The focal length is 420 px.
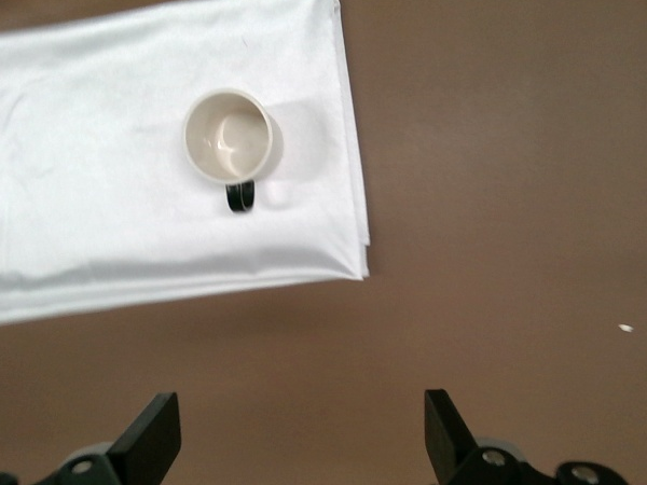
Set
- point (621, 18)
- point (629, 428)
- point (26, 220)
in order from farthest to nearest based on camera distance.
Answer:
point (26, 220) > point (629, 428) > point (621, 18)

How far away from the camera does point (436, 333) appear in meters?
0.51

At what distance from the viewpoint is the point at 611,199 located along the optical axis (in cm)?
47.5

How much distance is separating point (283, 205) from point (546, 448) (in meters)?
0.45

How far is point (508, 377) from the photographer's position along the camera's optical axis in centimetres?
51.1

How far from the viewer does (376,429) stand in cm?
53.6

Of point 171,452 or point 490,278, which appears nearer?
point 171,452

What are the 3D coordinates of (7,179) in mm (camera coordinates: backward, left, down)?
(-545, 412, -82)

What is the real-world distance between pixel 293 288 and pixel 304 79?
0.25m

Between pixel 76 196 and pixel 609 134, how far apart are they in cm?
65.1

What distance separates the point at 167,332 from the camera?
54.9cm

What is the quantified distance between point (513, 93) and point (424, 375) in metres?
0.35

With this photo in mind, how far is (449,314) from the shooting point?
510 mm

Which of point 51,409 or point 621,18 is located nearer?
point 621,18

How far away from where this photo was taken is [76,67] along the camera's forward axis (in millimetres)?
518

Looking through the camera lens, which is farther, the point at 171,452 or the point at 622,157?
the point at 622,157

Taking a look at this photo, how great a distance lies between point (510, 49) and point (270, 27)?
0.909ft

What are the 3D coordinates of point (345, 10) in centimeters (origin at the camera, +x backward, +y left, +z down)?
(-48.0, -2.6, -26.8)

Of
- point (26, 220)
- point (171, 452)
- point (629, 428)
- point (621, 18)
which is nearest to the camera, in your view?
point (171, 452)

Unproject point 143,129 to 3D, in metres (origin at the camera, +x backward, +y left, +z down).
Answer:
(-0.520, 0.223, -0.140)

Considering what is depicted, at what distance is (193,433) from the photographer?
563mm

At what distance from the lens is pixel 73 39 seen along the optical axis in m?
0.51

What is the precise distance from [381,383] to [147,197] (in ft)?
1.24
